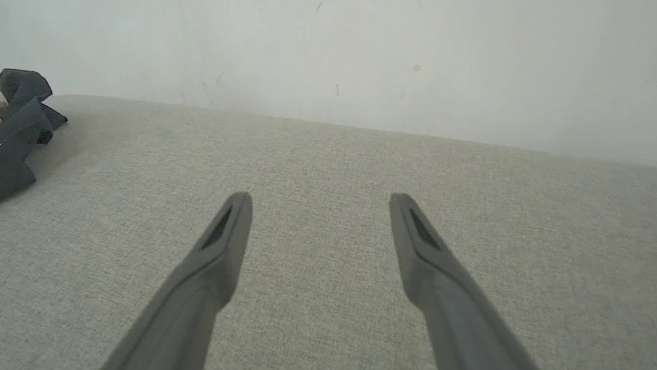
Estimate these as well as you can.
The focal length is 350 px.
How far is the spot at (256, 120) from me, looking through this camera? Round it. That's 17 in.
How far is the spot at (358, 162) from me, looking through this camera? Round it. That's 13 in.
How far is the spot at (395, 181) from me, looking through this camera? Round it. That's 12 in.
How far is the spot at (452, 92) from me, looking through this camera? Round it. That's 20 in.
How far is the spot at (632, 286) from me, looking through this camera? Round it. That's 9 in.
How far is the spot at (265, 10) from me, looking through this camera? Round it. That's 20 in.
